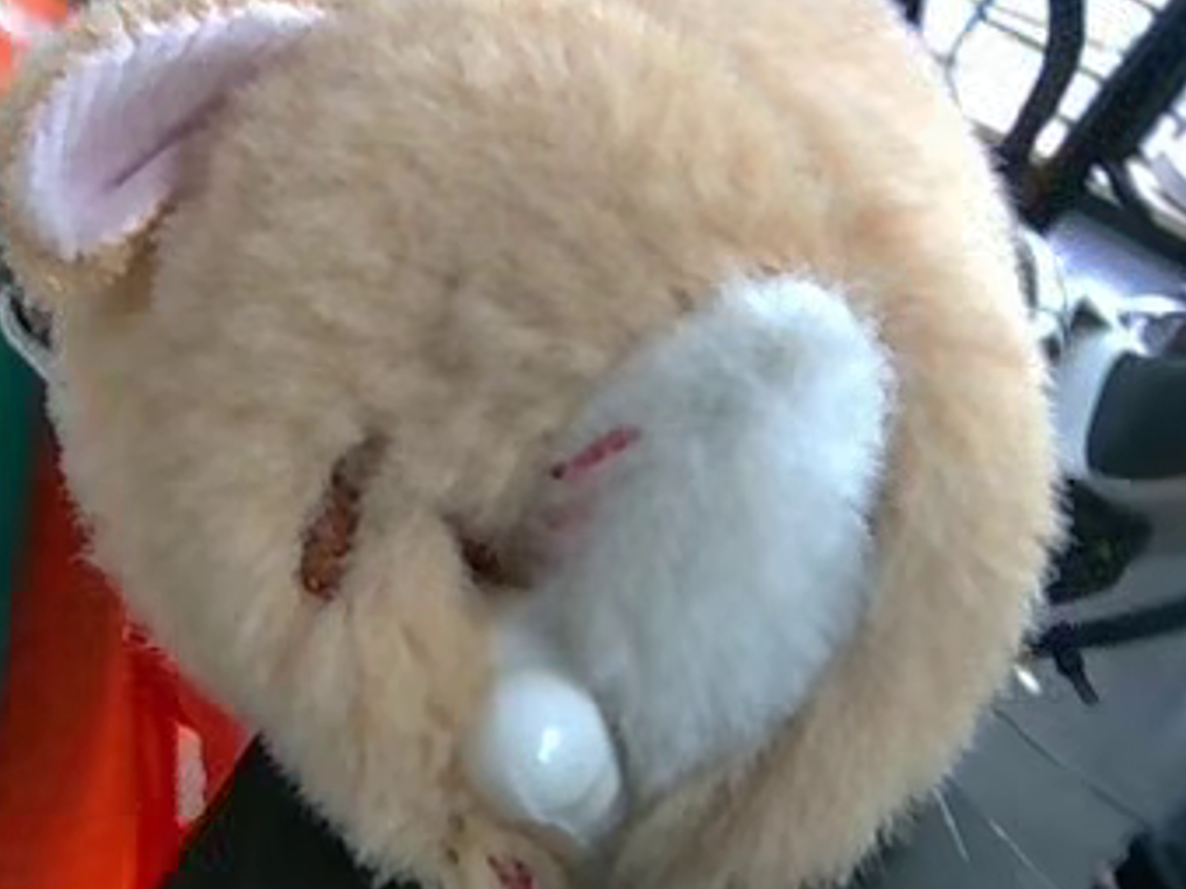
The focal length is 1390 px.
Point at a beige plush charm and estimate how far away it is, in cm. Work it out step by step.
Location: (516, 257)
Edge pixels: (204, 683), (1009, 251)
Size in the image = √((1009 - 204)² + (683 - 251)²) = 914 px
Real size ≈ 4.3 cm
Distance from the camera = focal length × real size / size in the image = 1390 × 4.3 / 914 = 6.5 cm
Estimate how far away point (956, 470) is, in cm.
6.1
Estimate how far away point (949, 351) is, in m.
0.06
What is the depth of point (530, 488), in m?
0.06
